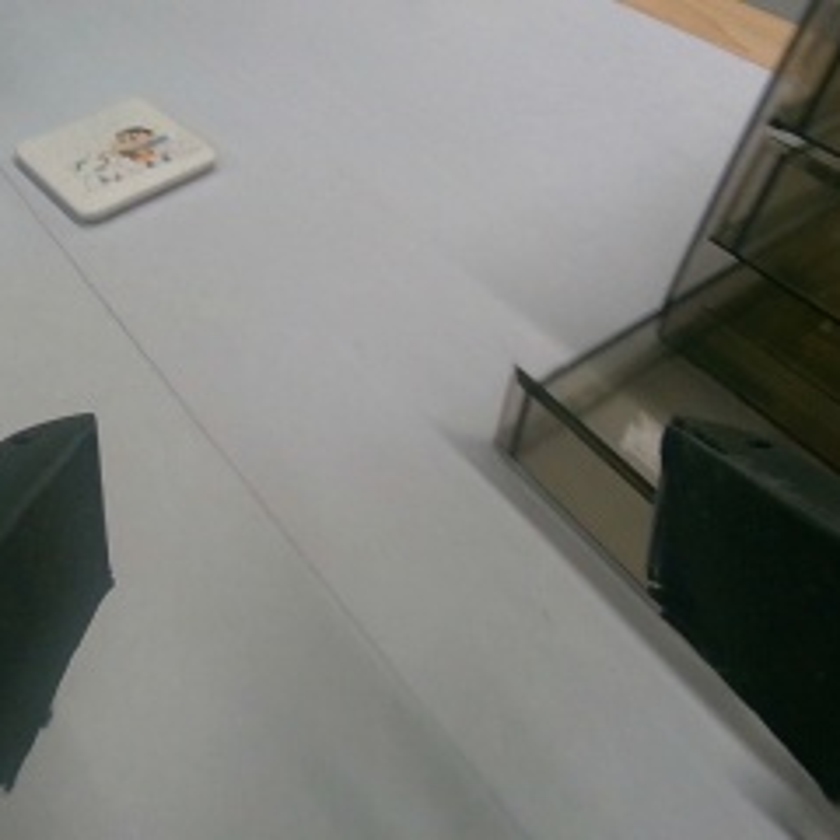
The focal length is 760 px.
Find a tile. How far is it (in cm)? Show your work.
Position in the image: (117, 155)
Endpoints: (43, 188), (190, 130)
Size in pixels = √((190 − 43)² + (188 − 130)²) = 158 px
True size ≈ 5.9 cm
Depth = focal length × true size ÷ size in pixels = 760 × 5.9 ÷ 158 = 28.4 cm
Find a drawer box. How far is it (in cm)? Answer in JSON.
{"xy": [831, 264], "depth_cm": 17.4}
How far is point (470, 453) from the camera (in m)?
0.20
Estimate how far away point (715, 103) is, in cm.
31.1
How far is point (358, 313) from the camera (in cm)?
23.4
